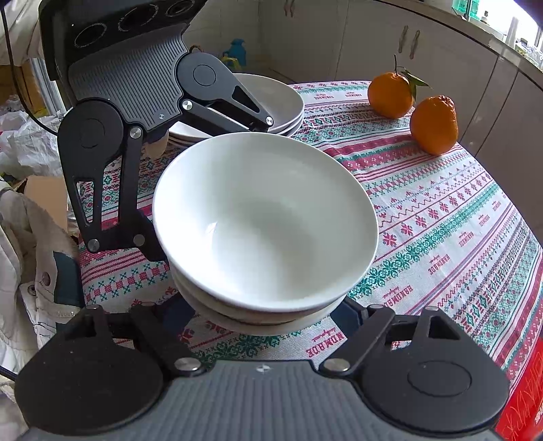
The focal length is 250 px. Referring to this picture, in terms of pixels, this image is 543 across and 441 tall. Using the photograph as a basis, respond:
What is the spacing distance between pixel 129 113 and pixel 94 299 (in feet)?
0.480

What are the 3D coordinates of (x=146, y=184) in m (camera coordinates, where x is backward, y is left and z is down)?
(-0.246, 0.123, -0.051)

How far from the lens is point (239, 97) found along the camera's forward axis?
170 millimetres

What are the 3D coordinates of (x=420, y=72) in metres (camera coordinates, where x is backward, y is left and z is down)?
(-0.717, -0.637, -0.646)

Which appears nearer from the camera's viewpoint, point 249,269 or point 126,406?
point 126,406

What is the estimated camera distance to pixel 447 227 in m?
0.232

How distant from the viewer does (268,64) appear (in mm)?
1563

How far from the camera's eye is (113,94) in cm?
11.1

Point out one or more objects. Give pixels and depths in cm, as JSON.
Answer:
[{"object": "table", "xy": [458, 217], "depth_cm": 24.4}]

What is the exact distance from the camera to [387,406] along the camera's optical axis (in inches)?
1.52

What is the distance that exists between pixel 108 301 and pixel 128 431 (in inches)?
6.71

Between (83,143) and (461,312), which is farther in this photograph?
(461,312)

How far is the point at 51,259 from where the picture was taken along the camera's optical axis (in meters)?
0.198

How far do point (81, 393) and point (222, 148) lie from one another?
12.7cm

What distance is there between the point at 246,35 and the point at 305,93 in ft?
5.246

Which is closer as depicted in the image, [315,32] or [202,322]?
[202,322]

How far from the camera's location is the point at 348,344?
0.067 metres

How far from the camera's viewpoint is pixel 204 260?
124 mm
